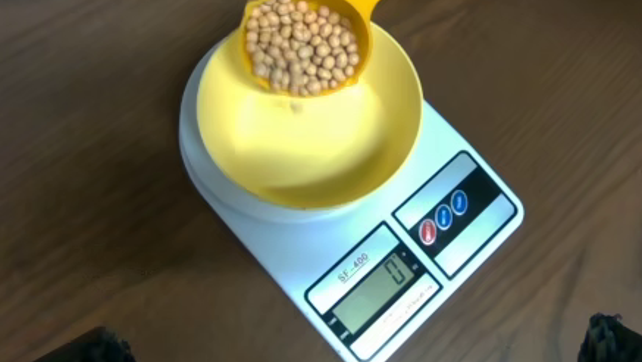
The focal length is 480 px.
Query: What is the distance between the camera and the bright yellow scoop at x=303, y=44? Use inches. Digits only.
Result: 9.1
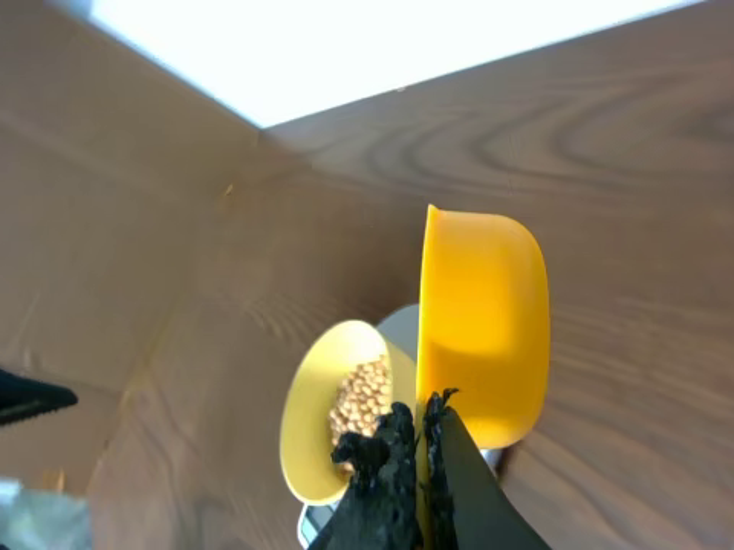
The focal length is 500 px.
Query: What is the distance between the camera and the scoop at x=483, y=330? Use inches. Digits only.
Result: 4.1
